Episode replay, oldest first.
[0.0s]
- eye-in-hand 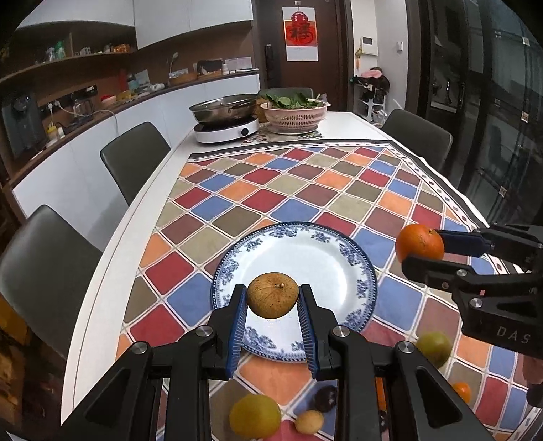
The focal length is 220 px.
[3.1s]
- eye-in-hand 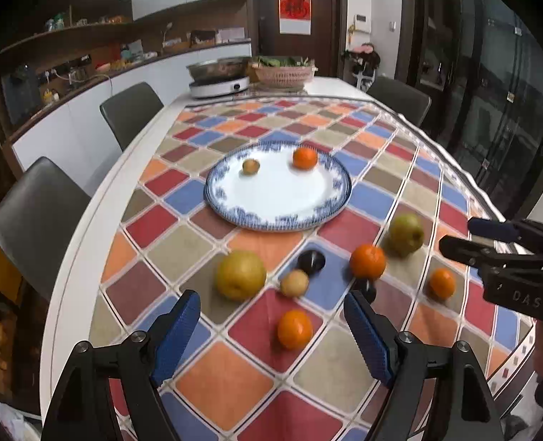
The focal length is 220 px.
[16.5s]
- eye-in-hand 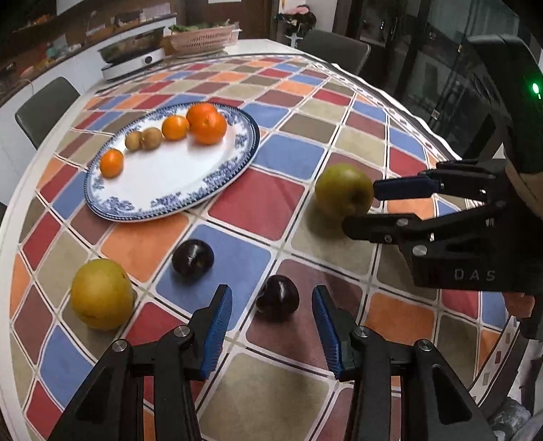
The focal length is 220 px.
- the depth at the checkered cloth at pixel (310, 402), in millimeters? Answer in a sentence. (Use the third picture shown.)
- The checkered cloth at pixel (310, 402) sits about 102 millimeters away.
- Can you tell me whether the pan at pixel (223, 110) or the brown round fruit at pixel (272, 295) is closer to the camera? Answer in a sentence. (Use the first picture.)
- The brown round fruit is nearer.
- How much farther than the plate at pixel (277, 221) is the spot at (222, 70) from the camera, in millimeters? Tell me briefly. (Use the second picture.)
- By about 391 millimeters.
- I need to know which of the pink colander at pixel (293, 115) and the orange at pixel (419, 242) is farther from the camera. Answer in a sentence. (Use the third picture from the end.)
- The pink colander is the farther one.
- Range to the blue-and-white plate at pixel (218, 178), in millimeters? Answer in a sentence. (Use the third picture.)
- It's roughly 192 millimeters from the lens.
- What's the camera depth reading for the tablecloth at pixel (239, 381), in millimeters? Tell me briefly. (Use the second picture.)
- Depth: 153 millimeters.
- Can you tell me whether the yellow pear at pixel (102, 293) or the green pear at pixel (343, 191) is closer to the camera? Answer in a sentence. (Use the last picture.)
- The yellow pear is closer to the camera.
